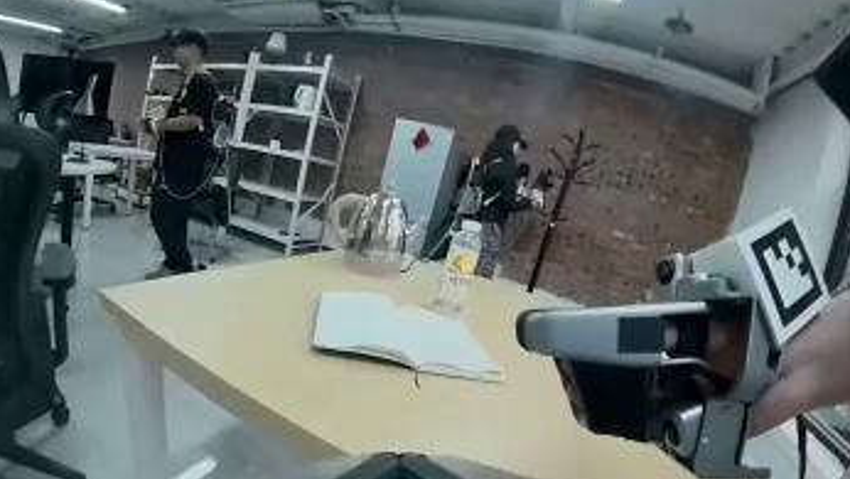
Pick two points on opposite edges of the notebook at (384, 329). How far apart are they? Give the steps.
Actual size ≈ 28.1 cm
Endpoints: (317, 315), (485, 352)
Size in pixels = √((485 − 317)² + (352 − 315)²) = 172 px
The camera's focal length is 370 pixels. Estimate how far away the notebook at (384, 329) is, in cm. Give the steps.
Distance = focal length × actual size / size in pixels = 370 × 28.1 / 172 = 60.4 cm
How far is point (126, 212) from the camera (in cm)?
372.9
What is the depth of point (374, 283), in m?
0.855
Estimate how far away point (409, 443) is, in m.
0.359
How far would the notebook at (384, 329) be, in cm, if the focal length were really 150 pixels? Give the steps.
Distance = focal length × actual size / size in pixels = 150 × 28.1 / 172 = 24.5 cm
